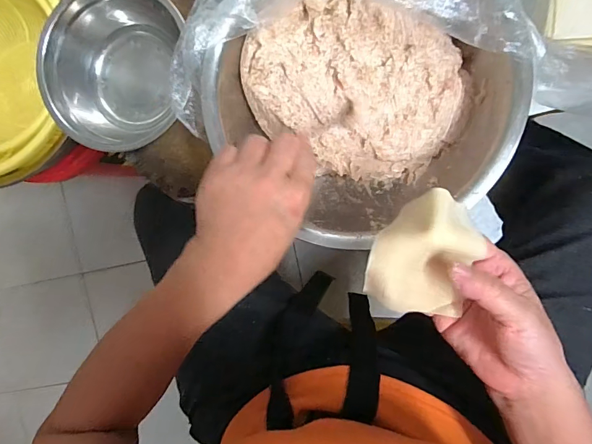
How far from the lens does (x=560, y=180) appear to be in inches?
17.33

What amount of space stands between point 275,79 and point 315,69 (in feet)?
0.123

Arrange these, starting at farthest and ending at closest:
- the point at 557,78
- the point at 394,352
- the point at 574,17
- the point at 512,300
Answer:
1. the point at 394,352
2. the point at 557,78
3. the point at 574,17
4. the point at 512,300

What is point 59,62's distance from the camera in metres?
0.411

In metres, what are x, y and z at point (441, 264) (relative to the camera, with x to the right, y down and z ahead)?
(0.102, 0.030, 0.272)

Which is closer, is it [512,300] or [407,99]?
[512,300]

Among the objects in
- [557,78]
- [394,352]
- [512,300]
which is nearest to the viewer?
[512,300]

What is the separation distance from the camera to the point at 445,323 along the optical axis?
0.981 ft

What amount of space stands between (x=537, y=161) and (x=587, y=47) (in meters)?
0.163

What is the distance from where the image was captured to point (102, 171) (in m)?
0.736

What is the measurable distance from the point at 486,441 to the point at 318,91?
1.180 ft

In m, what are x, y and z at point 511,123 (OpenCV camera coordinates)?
(0.171, -0.078, 0.307)

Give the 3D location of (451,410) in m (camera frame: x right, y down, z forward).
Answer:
(0.150, 0.181, 0.373)

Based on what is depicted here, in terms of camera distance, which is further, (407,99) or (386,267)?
(407,99)

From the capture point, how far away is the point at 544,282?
1.396ft

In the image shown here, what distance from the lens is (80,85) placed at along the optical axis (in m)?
0.424

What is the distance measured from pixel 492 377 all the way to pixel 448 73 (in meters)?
0.254

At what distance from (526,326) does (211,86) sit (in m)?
0.306

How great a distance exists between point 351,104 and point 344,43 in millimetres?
52

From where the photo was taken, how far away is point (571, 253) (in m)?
0.409

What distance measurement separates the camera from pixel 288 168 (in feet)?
0.900

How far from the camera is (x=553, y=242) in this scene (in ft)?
1.377
